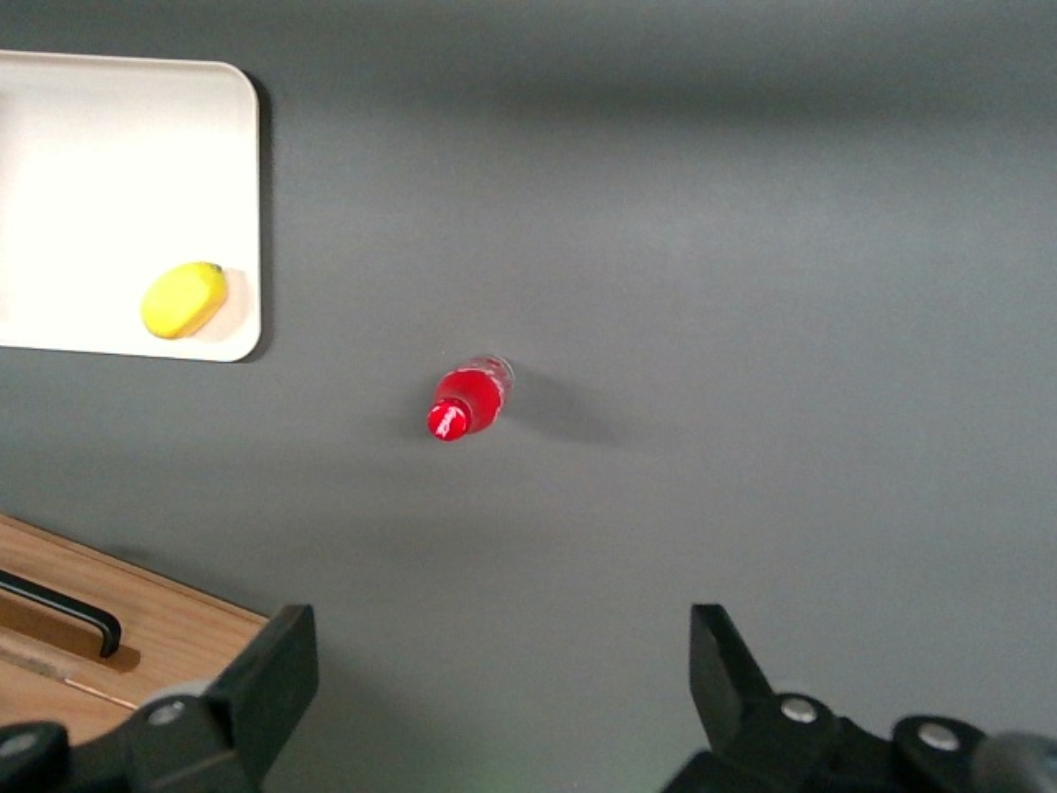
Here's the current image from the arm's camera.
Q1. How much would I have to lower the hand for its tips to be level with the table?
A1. 44.9 cm

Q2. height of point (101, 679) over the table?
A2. 11.7 cm

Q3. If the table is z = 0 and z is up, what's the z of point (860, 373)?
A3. 0.0 cm

